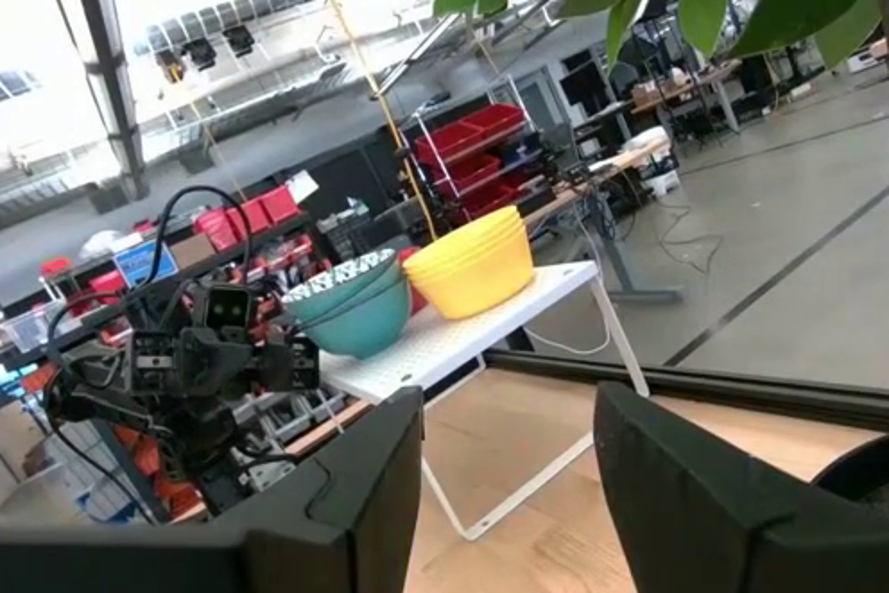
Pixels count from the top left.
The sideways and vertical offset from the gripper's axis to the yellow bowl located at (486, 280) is 2.2cm right and 9.7cm down.
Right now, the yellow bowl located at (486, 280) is 39.3cm from the gripper tips.
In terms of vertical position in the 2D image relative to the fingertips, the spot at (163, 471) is further down.
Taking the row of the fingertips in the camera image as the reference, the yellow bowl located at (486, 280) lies above it.
